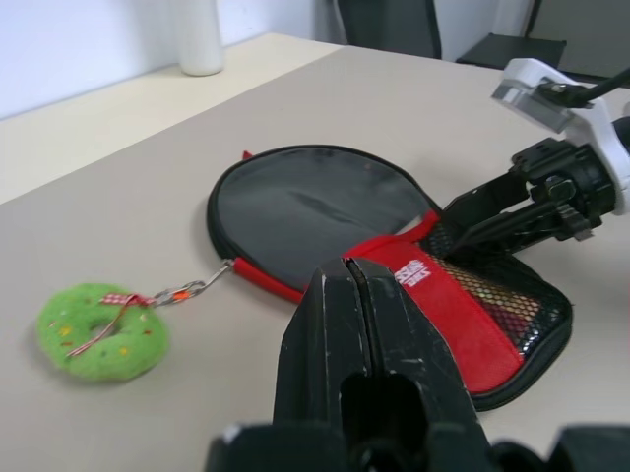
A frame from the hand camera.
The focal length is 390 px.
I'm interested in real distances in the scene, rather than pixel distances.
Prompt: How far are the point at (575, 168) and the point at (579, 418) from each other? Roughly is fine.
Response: roughly 0.14 meters

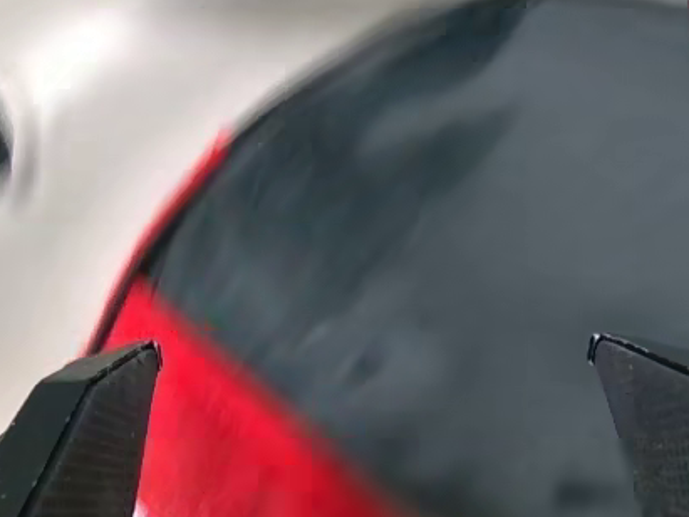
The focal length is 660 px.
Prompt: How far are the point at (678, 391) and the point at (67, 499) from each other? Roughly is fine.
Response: roughly 0.07 meters

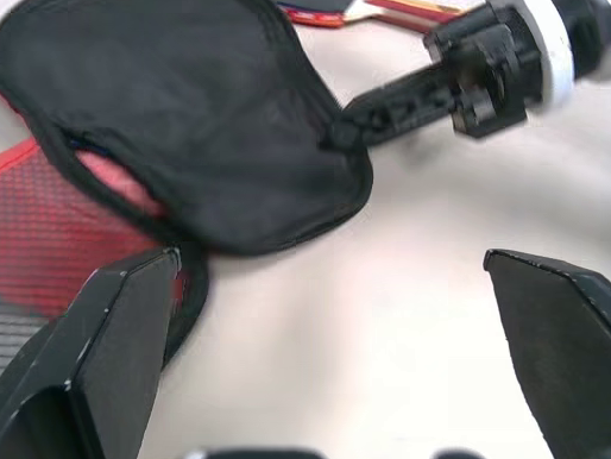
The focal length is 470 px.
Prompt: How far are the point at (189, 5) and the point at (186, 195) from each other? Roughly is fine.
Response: roughly 0.19 meters

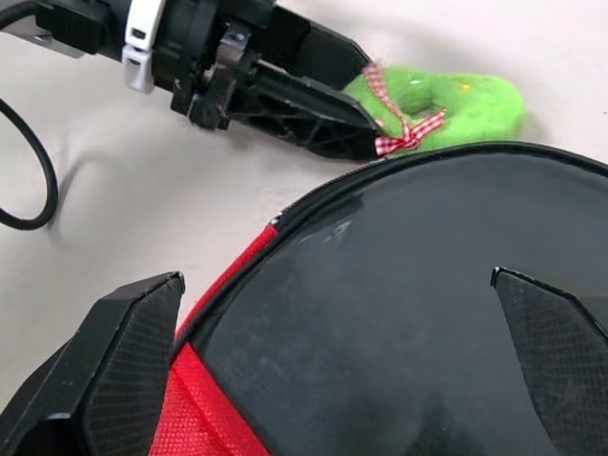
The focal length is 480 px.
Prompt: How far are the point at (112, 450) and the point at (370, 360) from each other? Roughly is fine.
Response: roughly 0.09 meters

